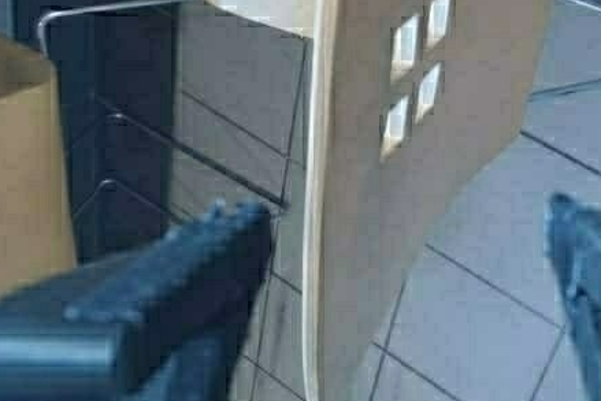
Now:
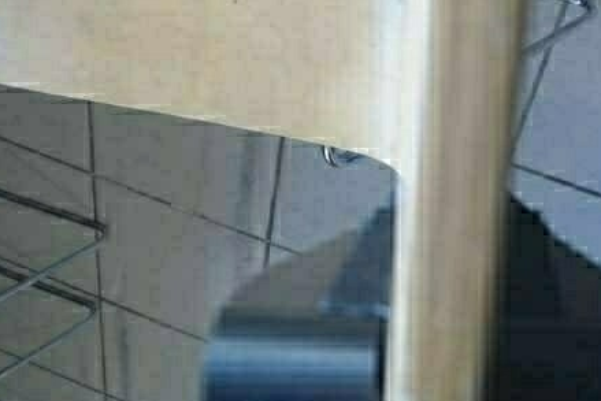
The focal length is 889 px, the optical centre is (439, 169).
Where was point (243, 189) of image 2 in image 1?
hidden
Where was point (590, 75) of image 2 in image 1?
out of view
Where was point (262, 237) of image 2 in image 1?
hidden
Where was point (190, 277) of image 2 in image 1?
hidden
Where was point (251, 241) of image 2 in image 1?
hidden
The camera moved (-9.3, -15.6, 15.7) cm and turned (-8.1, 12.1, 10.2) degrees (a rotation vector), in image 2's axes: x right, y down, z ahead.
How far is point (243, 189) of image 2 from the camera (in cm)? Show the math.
In image 1: hidden, so can't triangulate
Depth by eye: about 115.8 cm
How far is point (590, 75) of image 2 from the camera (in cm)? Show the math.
In image 1: out of view, so can't triangulate
Depth by eye: about 94.4 cm
